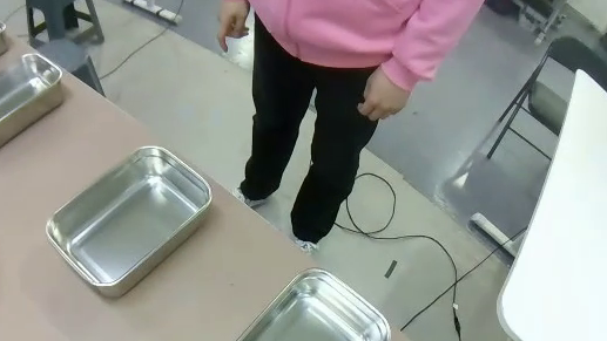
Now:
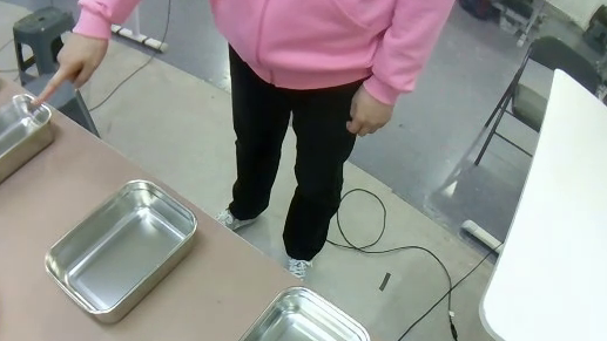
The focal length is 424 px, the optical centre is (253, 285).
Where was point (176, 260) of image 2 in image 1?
[188, 233]
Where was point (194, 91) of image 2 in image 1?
[207, 65]
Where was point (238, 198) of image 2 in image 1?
[251, 176]
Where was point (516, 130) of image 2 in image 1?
[529, 127]
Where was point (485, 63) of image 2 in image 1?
[502, 58]
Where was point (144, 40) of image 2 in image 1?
[159, 11]
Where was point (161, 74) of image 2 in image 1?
[174, 46]
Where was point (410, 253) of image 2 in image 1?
[417, 242]
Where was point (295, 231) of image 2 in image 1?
[304, 212]
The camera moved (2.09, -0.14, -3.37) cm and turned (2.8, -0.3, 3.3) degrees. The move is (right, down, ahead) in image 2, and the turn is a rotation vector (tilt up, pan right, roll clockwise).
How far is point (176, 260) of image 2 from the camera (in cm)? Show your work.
Same point in image 1: (188, 233)
Lens distortion: small
Corrected for the turn = (188, 233) rotated by (-2.8, 0.3, -3.3) degrees = (188, 258)
Parallax in x = 188 − 176 = 12 px
Pixels from centre = 188 − 253 = -65 px
Depth = (focal length × move right − pixels from centre × move ahead) ÷ parallax = (424 × 2.09 − (-65) × (-3.37)) ÷ 12 = (886.16 − 219.05) ÷ 12 = 667.11 ÷ 12 = 55.6 cm
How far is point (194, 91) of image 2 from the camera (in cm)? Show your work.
Same point in image 1: (207, 65)
Lens distortion: too large to triangulate
Estimated depth ≈ 207.7 cm
